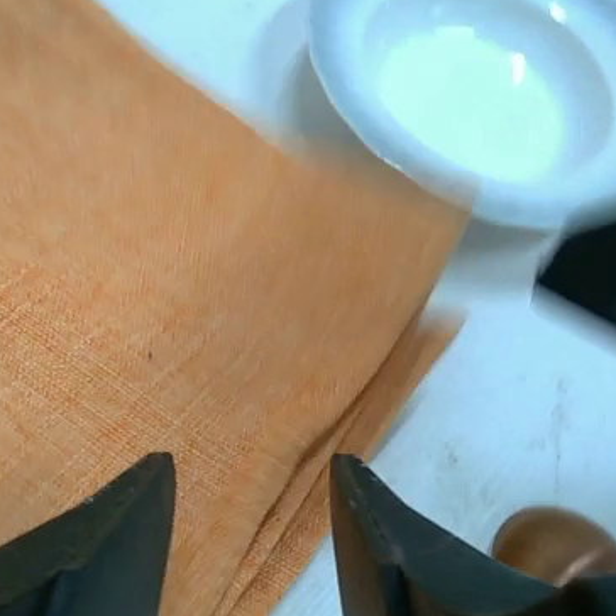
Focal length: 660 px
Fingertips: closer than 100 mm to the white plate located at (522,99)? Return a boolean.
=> false
